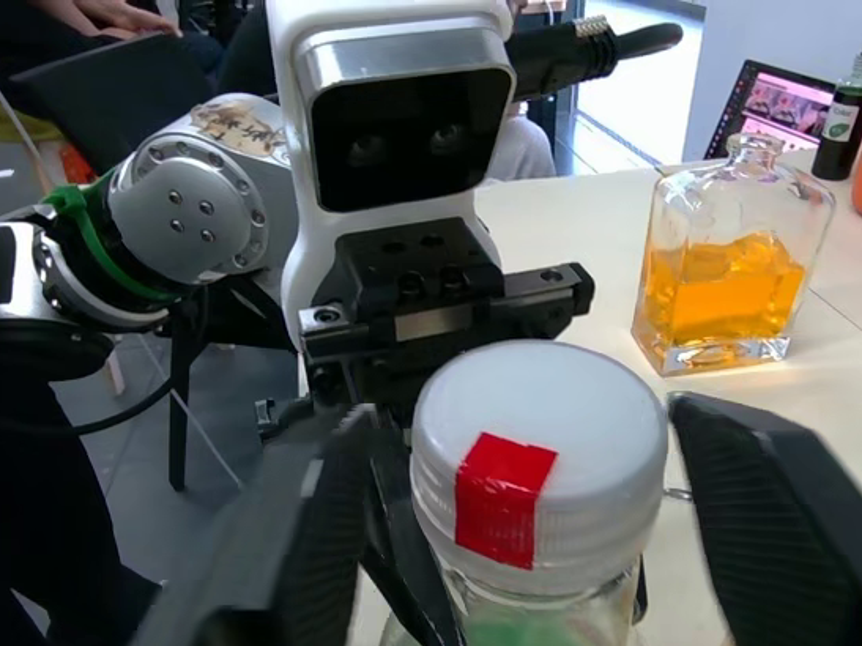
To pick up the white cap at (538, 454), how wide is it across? Roughly 33 millimetres
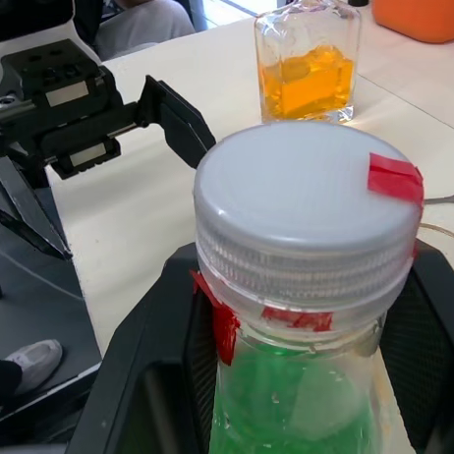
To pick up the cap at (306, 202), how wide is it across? Roughly 34 millimetres
